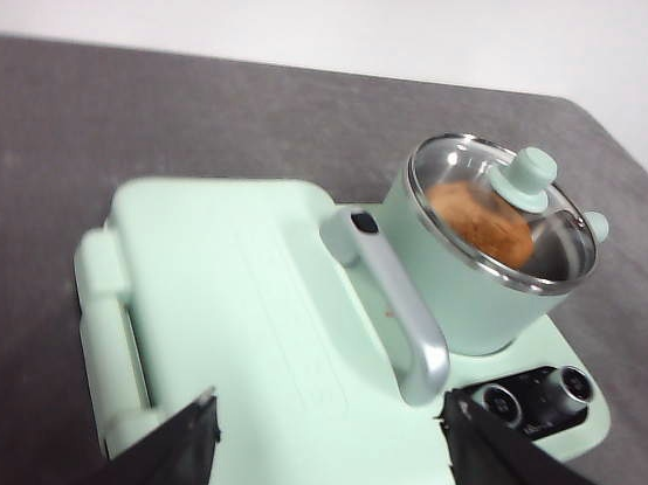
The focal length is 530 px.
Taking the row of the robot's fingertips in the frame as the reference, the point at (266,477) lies below it.
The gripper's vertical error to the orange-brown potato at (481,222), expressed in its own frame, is 2.7cm down.
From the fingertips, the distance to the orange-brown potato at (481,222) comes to 30.3cm.
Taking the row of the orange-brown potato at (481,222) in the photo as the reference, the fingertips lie below it.
